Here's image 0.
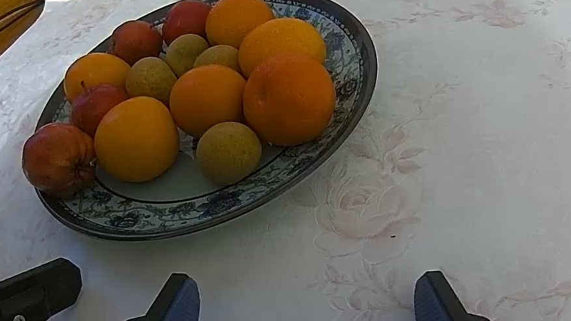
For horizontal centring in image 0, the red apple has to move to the right.
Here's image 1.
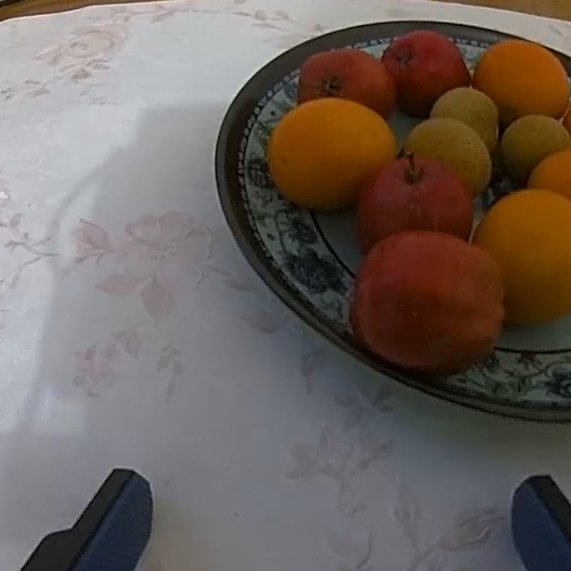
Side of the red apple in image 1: right.
